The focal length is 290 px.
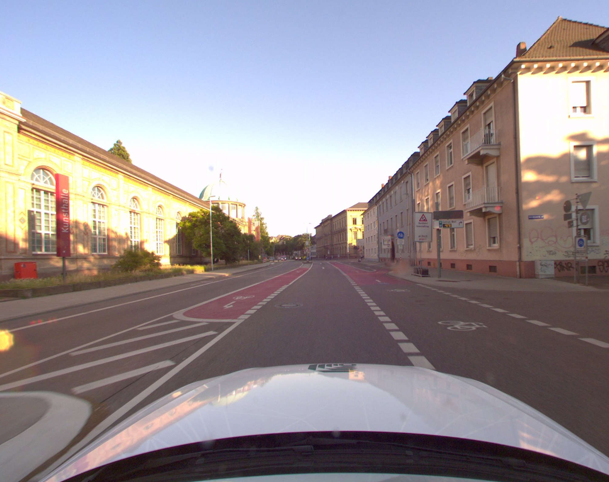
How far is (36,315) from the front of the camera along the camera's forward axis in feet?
32.7

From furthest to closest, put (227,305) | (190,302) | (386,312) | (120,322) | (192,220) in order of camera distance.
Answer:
1. (192,220)
2. (190,302)
3. (227,305)
4. (120,322)
5. (386,312)

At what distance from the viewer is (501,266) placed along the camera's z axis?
54.7 ft

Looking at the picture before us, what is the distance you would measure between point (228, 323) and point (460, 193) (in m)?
21.3

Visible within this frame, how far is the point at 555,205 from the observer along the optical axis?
1459 centimetres

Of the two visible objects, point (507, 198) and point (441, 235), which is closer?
point (507, 198)

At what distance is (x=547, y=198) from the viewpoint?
14637 millimetres

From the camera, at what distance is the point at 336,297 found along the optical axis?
1043 centimetres

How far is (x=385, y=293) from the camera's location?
1118 cm

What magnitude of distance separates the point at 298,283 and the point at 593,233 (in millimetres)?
16035

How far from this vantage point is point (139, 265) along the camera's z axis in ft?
77.7

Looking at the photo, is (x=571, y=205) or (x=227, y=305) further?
(x=571, y=205)

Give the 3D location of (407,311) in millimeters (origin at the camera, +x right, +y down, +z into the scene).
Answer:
(2708, 1826, 7441)

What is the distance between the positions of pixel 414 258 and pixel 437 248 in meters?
6.83

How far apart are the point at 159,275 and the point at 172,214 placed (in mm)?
17305

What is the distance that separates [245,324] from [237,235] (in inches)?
1360

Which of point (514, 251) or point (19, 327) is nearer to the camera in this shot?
point (19, 327)

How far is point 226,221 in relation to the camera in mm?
42373

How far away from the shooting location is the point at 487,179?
18248 millimetres

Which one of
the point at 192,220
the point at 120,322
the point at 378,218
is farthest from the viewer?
the point at 378,218

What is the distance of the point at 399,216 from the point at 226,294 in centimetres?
3289

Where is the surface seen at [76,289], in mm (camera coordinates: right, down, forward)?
(-11293, 2437, 15703)

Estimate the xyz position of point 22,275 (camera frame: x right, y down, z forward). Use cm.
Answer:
(-1536, 191, 1752)
